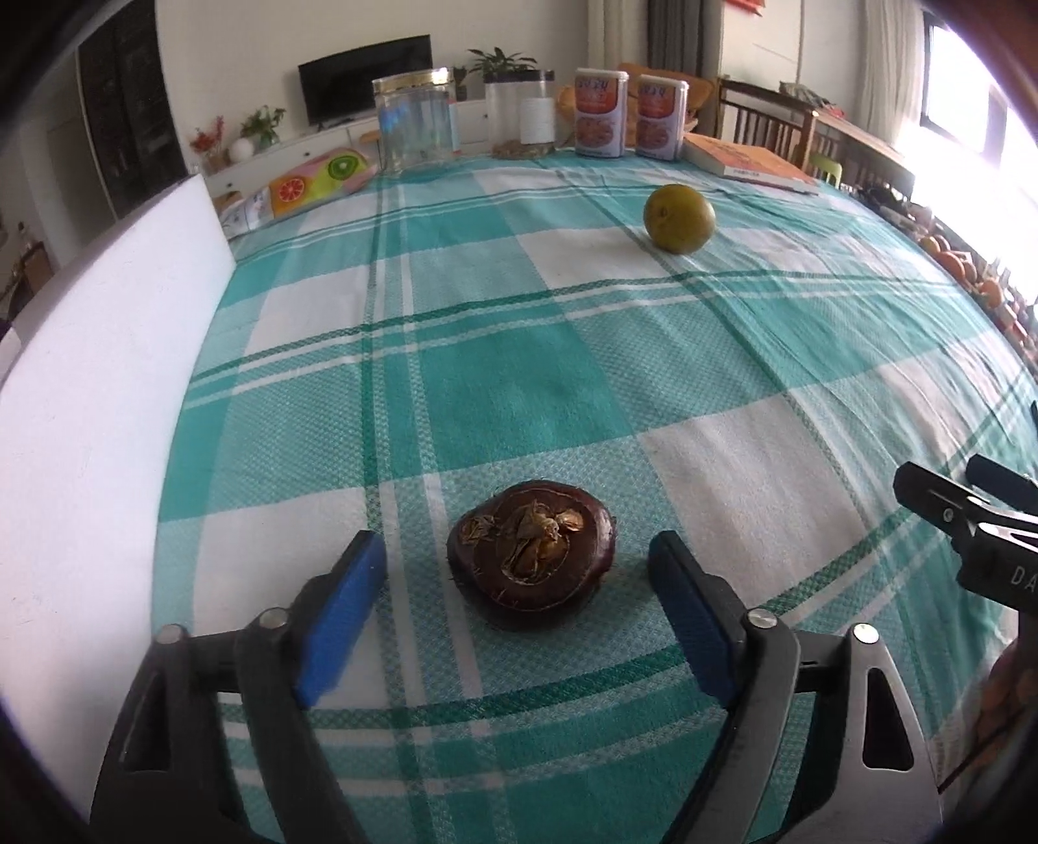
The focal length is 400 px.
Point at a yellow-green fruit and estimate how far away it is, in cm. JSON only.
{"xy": [679, 215], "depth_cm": 21.0}
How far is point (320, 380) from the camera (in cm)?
17.1
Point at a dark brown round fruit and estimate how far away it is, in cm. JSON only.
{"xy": [531, 555], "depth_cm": 9.7}
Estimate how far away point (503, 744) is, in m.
0.084
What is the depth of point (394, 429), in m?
0.151
